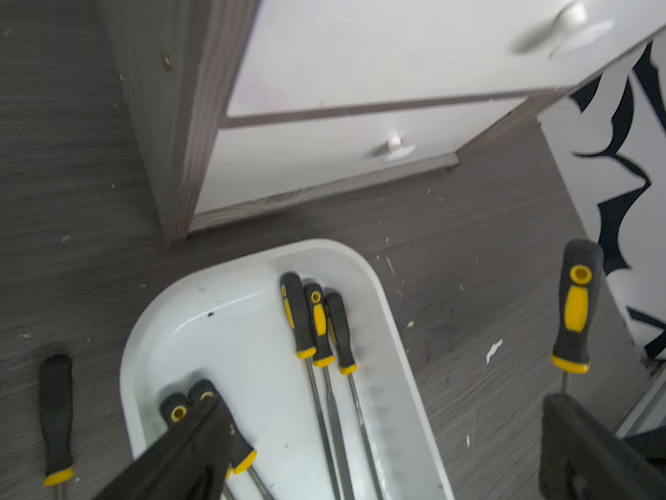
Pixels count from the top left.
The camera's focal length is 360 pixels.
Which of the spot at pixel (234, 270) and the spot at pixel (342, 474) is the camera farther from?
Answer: spot at pixel (342, 474)
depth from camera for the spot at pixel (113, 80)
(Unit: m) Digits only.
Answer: 0.300
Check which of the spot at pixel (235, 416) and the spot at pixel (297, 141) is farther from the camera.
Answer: spot at pixel (235, 416)
